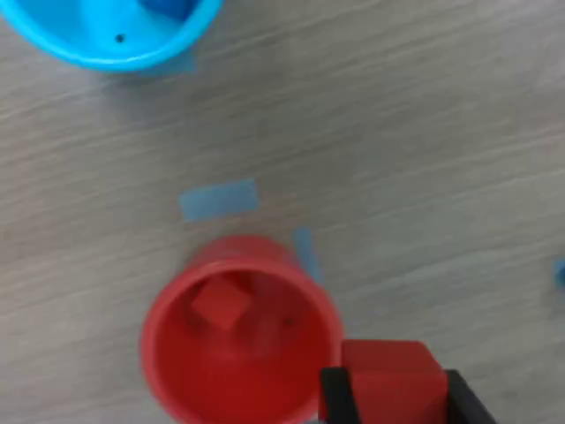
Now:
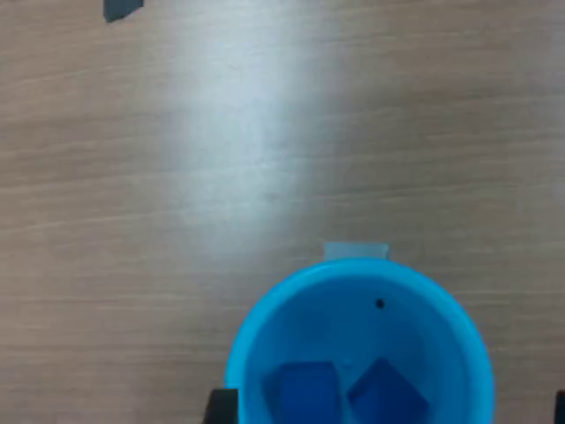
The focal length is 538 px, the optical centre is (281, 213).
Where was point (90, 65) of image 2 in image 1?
out of view
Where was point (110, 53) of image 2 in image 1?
out of view
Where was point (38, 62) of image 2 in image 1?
out of view
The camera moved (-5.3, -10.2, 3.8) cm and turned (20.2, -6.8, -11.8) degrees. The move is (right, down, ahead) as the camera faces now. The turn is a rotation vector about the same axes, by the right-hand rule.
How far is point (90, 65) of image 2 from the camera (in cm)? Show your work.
In image 1: out of view, so can't triangulate
Estimated depth ≈ 30.5 cm
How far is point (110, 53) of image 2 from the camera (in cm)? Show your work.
In image 1: out of view, so can't triangulate
Estimated depth ≈ 30.5 cm
